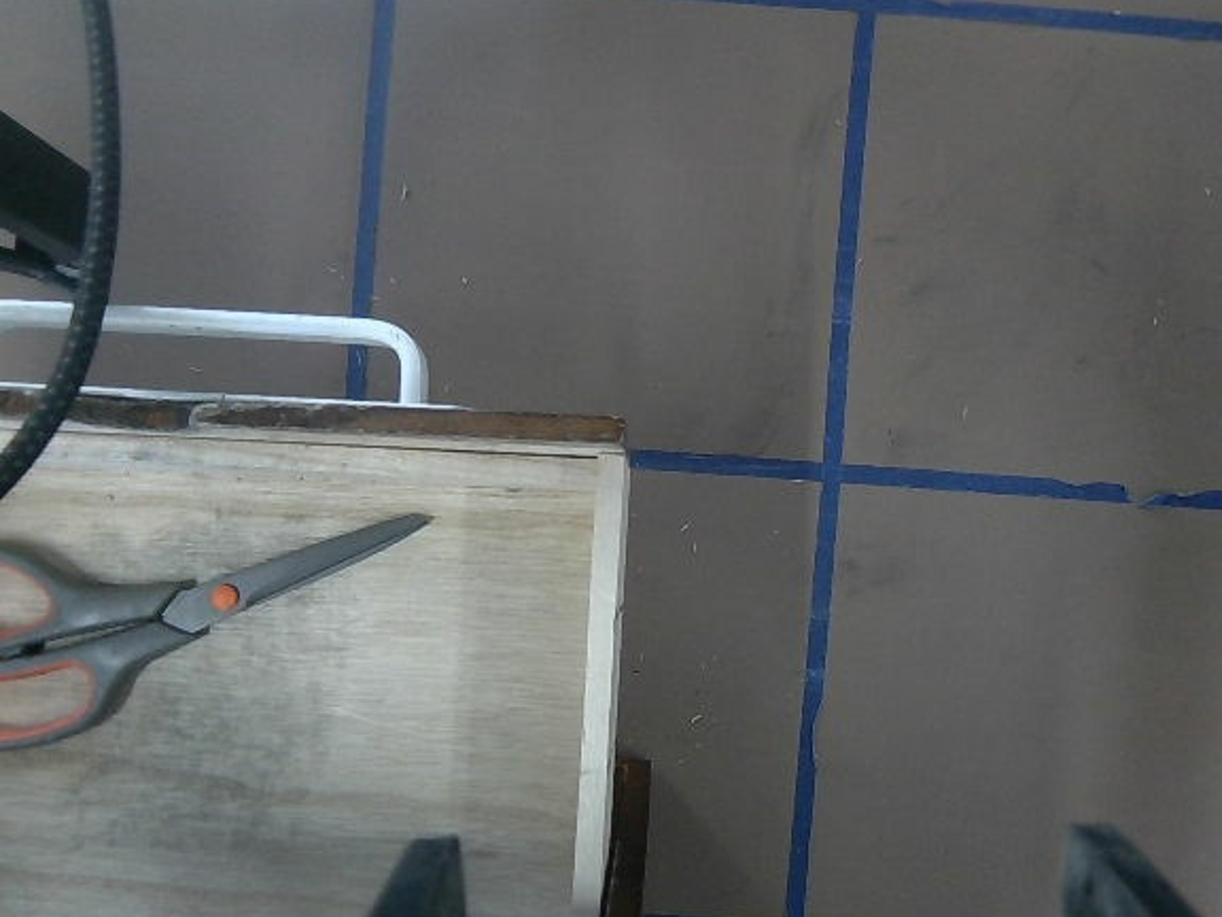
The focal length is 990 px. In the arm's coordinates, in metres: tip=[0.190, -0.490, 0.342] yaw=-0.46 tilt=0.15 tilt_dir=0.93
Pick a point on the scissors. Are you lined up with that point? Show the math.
Scissors: at (134, 625)
Spot straight below the gripper: (697, 641)
Offset right in the image ≈ -0.215 m
Offset up in the image ≈ 0.025 m
Image right, in the arm's axes = (cos(yaw), sin(yaw)) = (cos(-0.46), sin(-0.46)) = (0.896, -0.444)
Image up, in the arm's axes = (-sin(yaw), cos(yaw)) = (0.444, 0.896)
Move = offset right × image right + offset up × image up = -0.215 × (0.896, -0.444) + 0.025 × (0.444, 0.896) = (-0.182, 0.118) m
New position = tip + move = (0.190, -0.490) + (-0.182, 0.118) = (0.008, -0.372) m
Distance to move = √((-0.182)² + 0.118²) = 0.217 m
Lined up (within 0.02 m)? 0.217 ≥ 0.02, so no
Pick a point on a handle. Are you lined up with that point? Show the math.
Handle: at (107, 665)
Spot straight below the gripper: (697, 641)
Offset right in the image ≈ -0.225 m
Offset up in the image ≈ 0.010 m (measured in the arm's xy plane; from this camera angle, the point appears below the landing spot)
Image right, in the arm's axes = (cos(yaw), sin(yaw)) = (cos(-0.46), sin(-0.46)) = (0.896, -0.444)
Image up, in the arm's axes = (-sin(yaw), cos(yaw)) = (0.444, 0.896)
Move = offset right × image right + offset up × image up = -0.225 × (0.896, -0.444) + 0.010 × (0.444, 0.896) = (-0.197, 0.109) m
New position = tip + move = (0.190, -0.490) + (-0.197, 0.109) = (-0.007, -0.381) m
Distance to move = √((-0.197)² + 0.109²) = 0.225 m
Lined up (within 0.02 m)? 0.225 ≥ 0.02, so no
